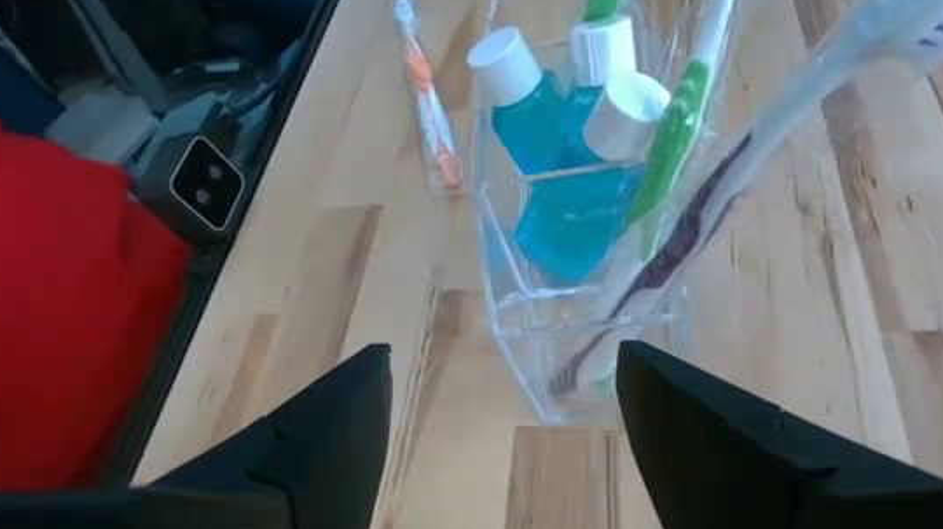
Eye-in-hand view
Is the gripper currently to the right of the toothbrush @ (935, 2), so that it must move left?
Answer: no
